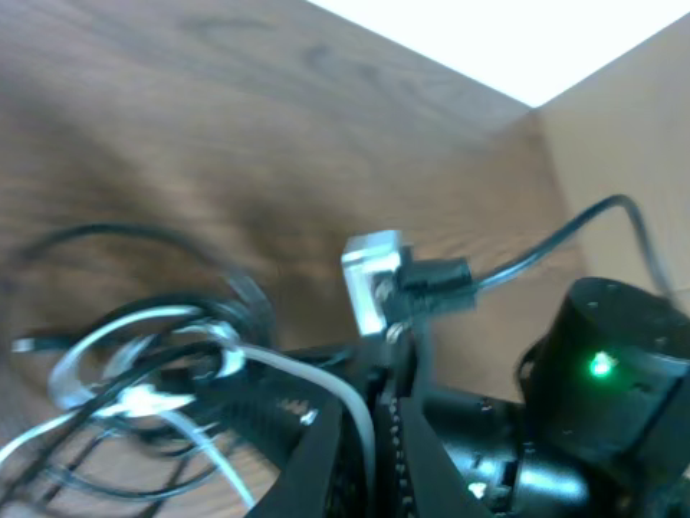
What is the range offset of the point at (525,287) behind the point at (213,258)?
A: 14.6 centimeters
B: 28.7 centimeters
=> B
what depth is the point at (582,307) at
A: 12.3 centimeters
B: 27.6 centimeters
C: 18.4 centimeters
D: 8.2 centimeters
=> C
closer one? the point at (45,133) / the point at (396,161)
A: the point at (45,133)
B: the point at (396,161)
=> A
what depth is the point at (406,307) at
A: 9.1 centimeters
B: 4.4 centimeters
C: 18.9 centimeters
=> C
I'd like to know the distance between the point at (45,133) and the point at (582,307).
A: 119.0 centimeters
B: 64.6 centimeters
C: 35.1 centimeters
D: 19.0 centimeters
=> C
